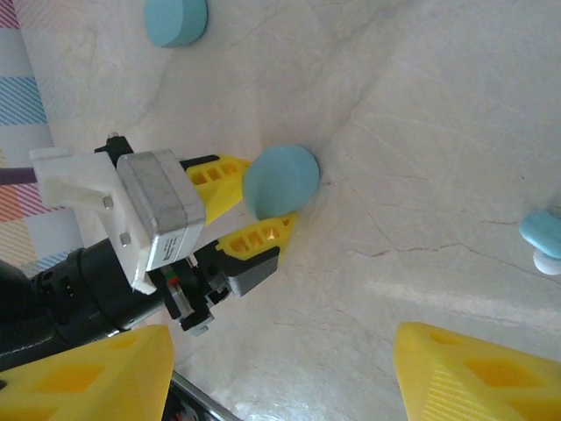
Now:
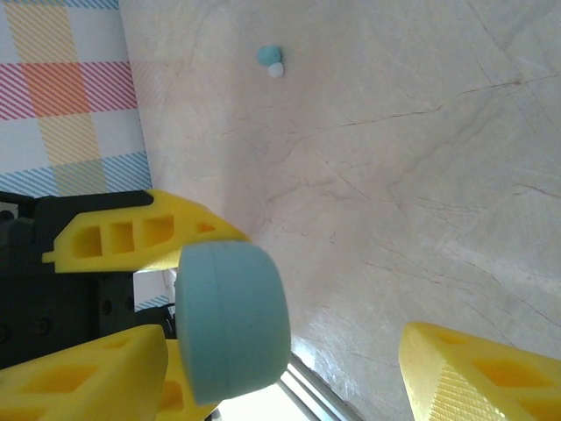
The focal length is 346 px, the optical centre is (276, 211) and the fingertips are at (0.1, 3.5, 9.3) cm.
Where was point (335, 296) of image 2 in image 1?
[261, 356]
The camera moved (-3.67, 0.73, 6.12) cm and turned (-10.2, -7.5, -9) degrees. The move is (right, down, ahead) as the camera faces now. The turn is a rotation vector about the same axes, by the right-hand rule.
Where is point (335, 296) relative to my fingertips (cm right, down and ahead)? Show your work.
Match in image 1: (261, 356)
Lens distortion: small
Corrected for the turn = (261, 356) rotated by (10.2, 7.5, 9) degrees = (289, 288)
Disparity in x = 289 − 335 = -46 px
Pixels from centre = 289 − 276 = 13 px
Depth = (focal length × move right − pixels from centre × move ahead) ÷ disparity = (346 × (-3.67) − 13 × 6.12) ÷ (-46) = (-1269.82 − 79.56) ÷ (-46) = -1349.38 ÷ (-46) = 29.3 cm
Right of the camera = (x − centre x) × depth ÷ focal length = (335 − 276) × 29.3 ÷ 346 = 5.0 cm
Down from the camera = (y − centre y) × depth ÷ focal length = (296 − 211) × 29.3 ÷ 346 = 7.2 cm
From the fingertips = (right, down, depth) − fingertips = (5.0, 7.2, 29.3) − (0.1, 3.5, 9.3) = (4.9, 3.7, 20.0) cm
Would closing now pinch that exact spot? no
